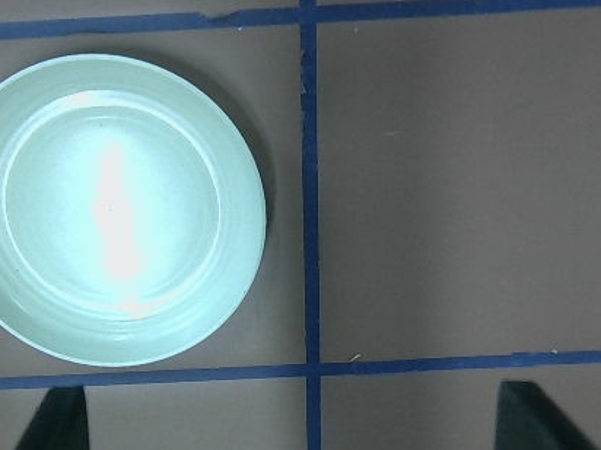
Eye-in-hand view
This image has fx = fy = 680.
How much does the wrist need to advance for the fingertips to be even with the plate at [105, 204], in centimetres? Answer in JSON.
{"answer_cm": 27.2}
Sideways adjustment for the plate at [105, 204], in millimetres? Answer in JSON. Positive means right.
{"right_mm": -103}
